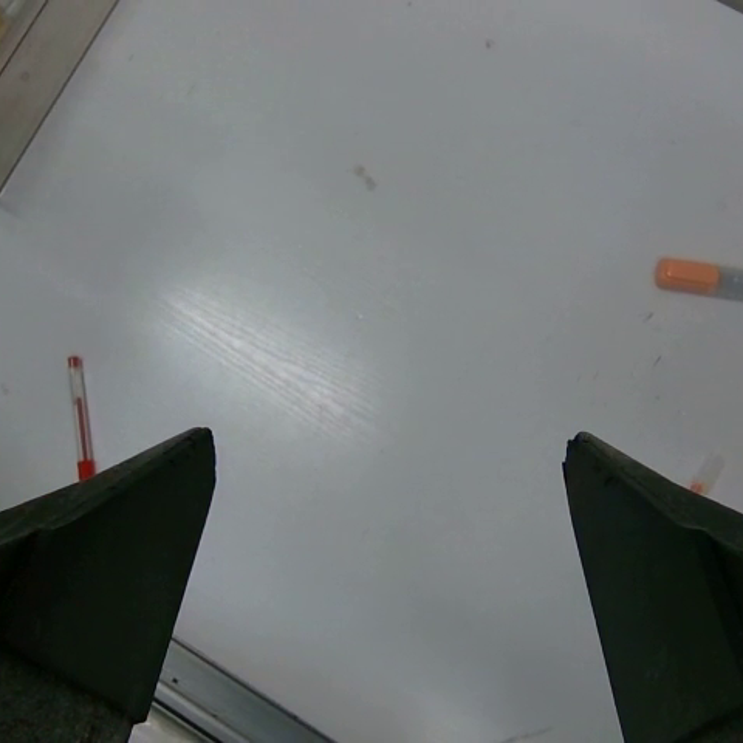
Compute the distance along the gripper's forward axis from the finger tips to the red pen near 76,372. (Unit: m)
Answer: In the gripper's forward direction, the gap from the tips to the red pen near 76,372 measures 0.225 metres.
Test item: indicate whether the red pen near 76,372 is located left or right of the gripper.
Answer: Measured against the claw, the red pen near 76,372 lies left.
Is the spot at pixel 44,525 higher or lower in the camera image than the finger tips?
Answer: The spot at pixel 44,525 is lower in the camera image.
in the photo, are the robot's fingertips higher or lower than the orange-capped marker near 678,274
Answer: The robot's fingertips are lower in the photo.
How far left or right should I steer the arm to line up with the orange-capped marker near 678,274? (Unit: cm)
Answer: In the left-right direction, the orange-capped marker near 678,274 is displaced from the claw by 21.8 centimetres right.
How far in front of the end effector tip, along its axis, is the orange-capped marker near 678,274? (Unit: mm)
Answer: Counting only the direction the gripper points, the orange-capped marker near 678,274 is ahead of the jaw tips by 289 millimetres.
